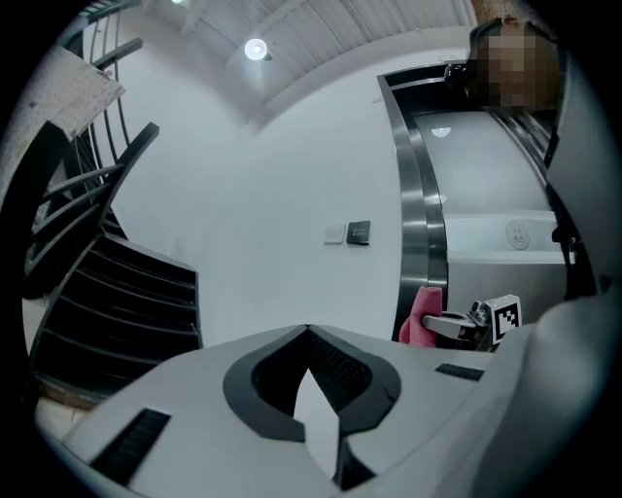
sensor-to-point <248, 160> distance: 1.60 meters
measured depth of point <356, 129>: 0.77 meters
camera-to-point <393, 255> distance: 0.42 meters
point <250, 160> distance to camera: 1.58 meters
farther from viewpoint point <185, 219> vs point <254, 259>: point <185, 219>
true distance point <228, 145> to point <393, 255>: 3.35 meters
